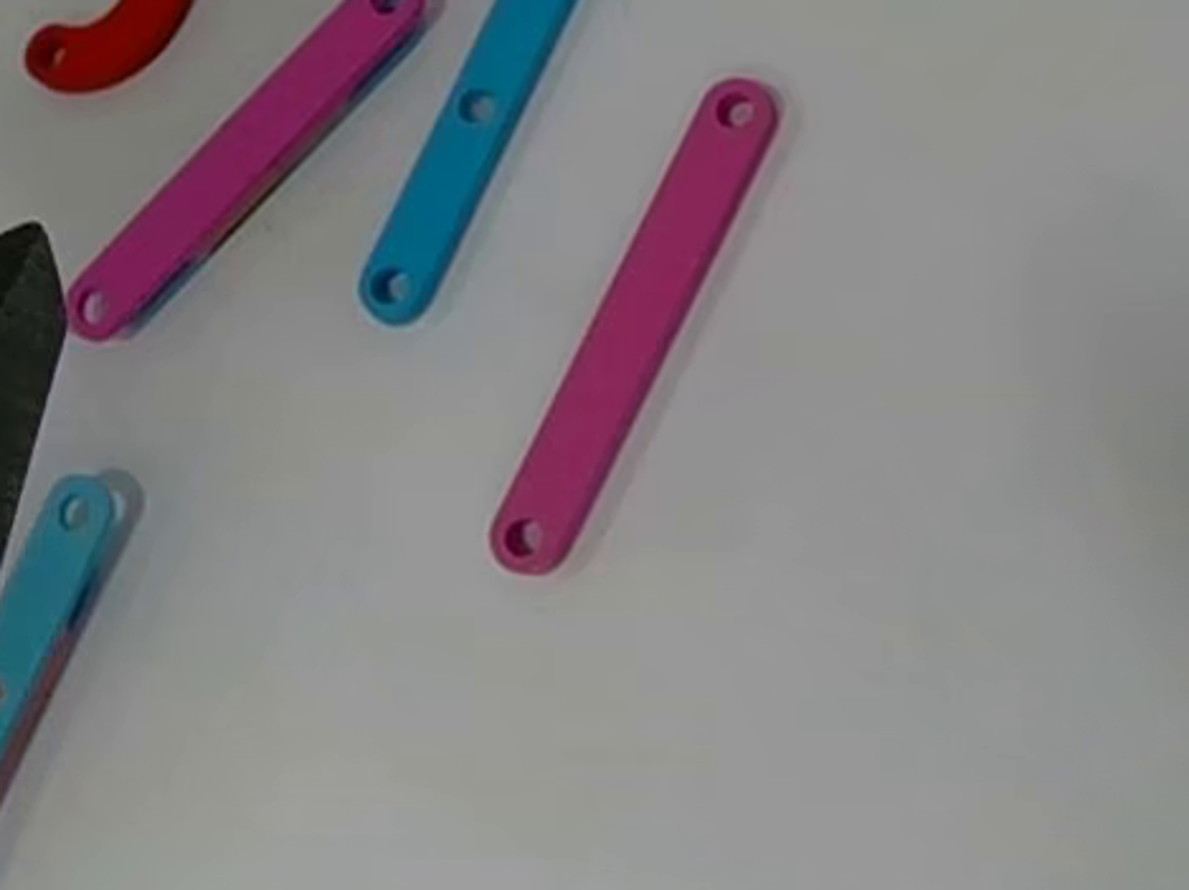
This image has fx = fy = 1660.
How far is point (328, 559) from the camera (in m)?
0.41
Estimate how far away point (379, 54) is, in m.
0.43
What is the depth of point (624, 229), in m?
0.41
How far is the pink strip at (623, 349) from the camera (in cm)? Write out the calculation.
Physical span ≈ 13.1 cm
Opposite edges: (514, 572), (755, 83)
Span in the image = √((755 - 514)² + (572 - 83)²) = 545 px
Depth = focal length · physical span / span in the image = 1660 · 13.1 / 545 = 39.9 cm
